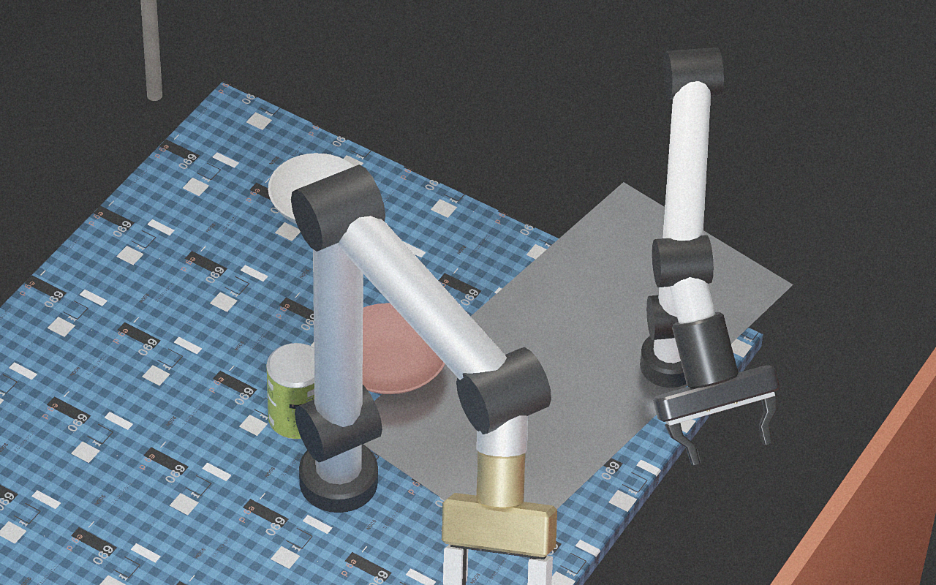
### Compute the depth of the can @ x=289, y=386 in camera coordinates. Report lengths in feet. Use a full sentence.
The distance from the camera to the can @ x=289, y=386 comes out to 12.7ft.

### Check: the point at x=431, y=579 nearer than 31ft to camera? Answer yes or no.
yes

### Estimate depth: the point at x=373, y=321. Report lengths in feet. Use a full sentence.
Seen from the camera, the point at x=373, y=321 lies at a depth of 13.4ft.

